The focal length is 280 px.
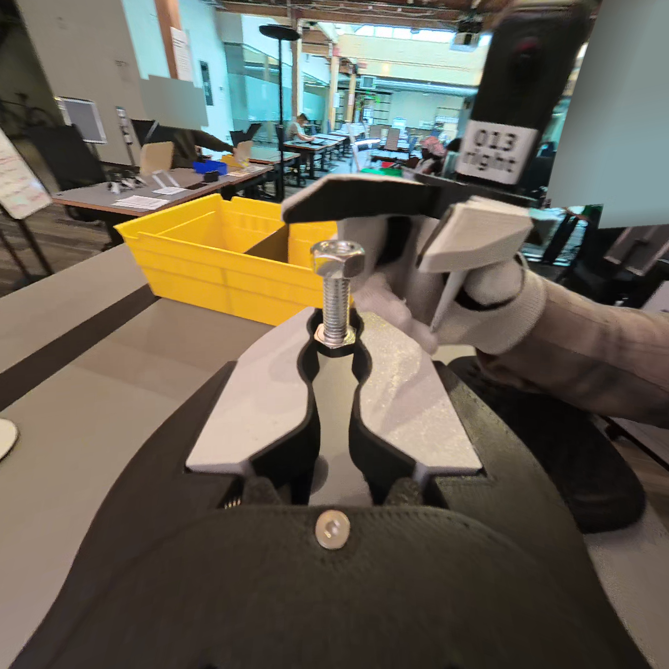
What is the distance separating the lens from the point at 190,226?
45.5 cm

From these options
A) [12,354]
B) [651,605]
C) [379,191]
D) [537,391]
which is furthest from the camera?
[12,354]

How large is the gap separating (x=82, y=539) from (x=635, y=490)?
41.6cm

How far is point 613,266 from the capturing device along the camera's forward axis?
1.748 meters

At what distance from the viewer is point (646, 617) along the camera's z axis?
0.594ft

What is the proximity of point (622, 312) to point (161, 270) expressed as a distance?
1.625ft

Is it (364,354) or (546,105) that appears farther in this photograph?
(546,105)

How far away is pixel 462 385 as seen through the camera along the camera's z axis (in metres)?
0.084

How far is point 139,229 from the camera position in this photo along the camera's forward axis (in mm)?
372

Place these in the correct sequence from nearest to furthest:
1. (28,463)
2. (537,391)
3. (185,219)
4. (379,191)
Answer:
1. (379,191)
2. (28,463)
3. (537,391)
4. (185,219)

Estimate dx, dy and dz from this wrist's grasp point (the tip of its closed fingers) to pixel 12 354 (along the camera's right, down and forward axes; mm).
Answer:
(-350, 33, 162)

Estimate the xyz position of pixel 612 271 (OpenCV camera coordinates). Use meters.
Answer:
(1.742, -0.397, 1.762)

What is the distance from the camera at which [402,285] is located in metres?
0.182

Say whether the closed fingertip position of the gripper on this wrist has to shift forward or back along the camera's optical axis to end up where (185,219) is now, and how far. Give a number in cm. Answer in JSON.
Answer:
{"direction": "forward", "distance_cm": 30.3}

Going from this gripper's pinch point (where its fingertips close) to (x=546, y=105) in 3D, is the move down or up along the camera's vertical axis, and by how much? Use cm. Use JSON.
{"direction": "up", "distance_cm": 11.2}

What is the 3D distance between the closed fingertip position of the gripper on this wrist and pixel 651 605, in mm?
286

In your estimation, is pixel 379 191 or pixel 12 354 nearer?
pixel 379 191

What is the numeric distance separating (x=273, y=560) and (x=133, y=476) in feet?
0.123

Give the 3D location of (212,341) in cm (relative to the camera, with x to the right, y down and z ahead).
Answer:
(-15.3, 0.9, 35.0)

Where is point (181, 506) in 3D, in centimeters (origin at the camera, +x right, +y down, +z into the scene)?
(-3.0, 3.4, 5.6)

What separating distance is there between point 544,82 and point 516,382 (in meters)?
0.222

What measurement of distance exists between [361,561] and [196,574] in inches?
1.02

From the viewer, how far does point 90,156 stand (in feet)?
8.000

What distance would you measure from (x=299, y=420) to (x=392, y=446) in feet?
0.079

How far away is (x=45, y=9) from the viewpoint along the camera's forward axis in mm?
4581

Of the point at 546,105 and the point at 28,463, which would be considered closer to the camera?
the point at 546,105

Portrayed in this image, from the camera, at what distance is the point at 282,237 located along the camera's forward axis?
0.479m
